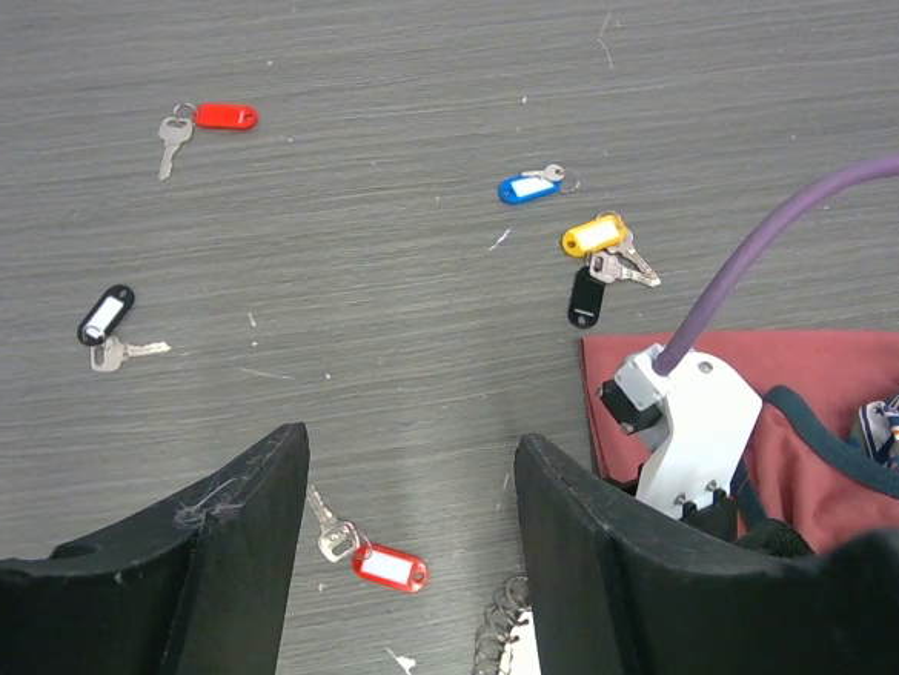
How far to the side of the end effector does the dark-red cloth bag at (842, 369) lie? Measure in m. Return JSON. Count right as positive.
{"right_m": 0.299}
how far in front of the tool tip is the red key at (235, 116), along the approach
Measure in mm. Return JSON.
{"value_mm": 354}
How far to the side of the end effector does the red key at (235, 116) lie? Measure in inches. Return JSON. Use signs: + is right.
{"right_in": -5.4}
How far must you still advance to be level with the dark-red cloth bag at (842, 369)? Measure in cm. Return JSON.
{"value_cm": 18.6}
